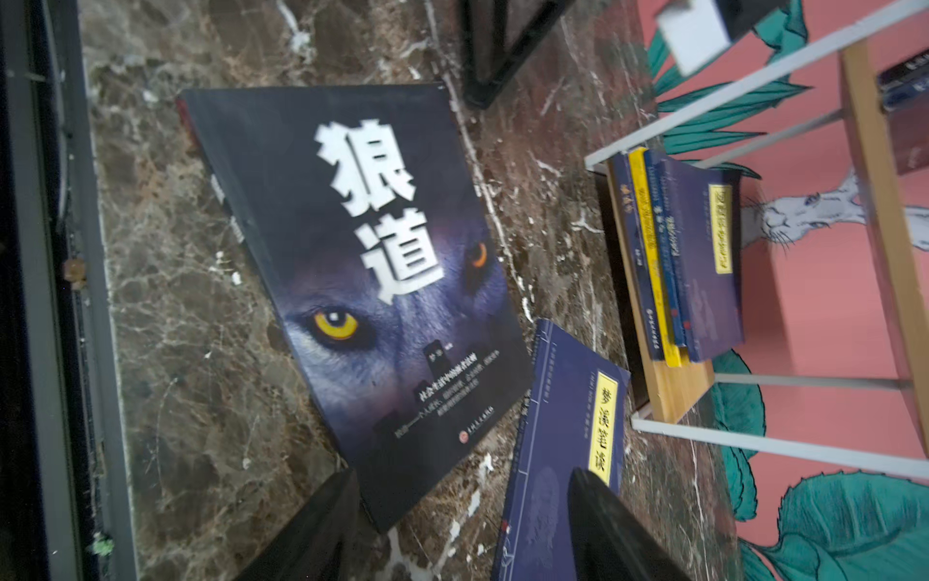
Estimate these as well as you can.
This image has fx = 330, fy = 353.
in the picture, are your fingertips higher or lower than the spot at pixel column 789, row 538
higher
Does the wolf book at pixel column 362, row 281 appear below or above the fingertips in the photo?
above
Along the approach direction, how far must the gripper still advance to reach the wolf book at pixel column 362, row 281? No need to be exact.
10 centimeters
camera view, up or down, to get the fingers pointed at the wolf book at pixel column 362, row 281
up
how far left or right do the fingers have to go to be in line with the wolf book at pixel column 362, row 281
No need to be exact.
5 centimeters left
